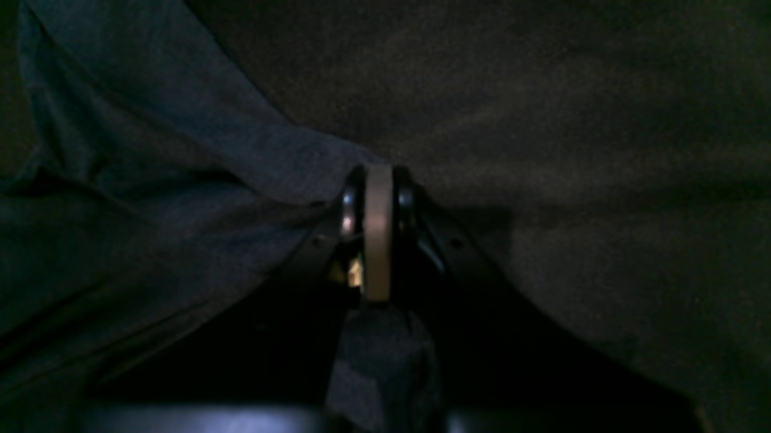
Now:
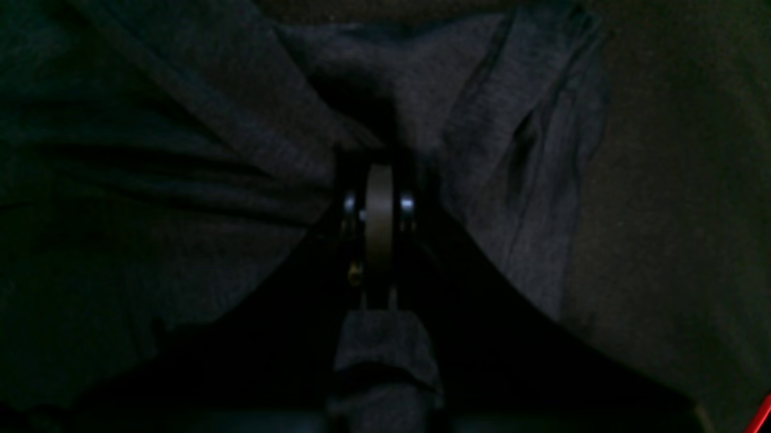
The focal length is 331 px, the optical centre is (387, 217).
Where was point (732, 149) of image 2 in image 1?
[734, 358]
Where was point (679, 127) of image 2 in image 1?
[676, 349]
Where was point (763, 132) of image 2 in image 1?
[761, 341]
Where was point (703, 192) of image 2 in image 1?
[720, 394]
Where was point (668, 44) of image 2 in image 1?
[645, 297]
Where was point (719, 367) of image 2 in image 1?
out of view
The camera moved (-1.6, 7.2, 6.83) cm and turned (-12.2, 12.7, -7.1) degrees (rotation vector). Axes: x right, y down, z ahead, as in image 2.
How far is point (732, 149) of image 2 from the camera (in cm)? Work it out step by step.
Same point in image 1: (734, 358)
Lens distortion: too large to triangulate
Estimated depth ≈ 12.4 cm
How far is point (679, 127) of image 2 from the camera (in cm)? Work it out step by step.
Same point in image 1: (676, 349)
Lens distortion: small
With the camera's turn undone = (676, 349) rotated by (12.2, -12.7, 7.1) degrees = (544, 284)
Shift in y = 284 − 127 = 157 px
Pixels from centre = 284 − 217 = 67 px
Depth = (focal length × move down − pixels from centre × move ahead) ÷ shift = (331 × 7.2 − 67 × 6.83) ÷ 157 = (2383.2 − 457.61) ÷ 157 = 1925.59 ÷ 157 = 12.3 cm
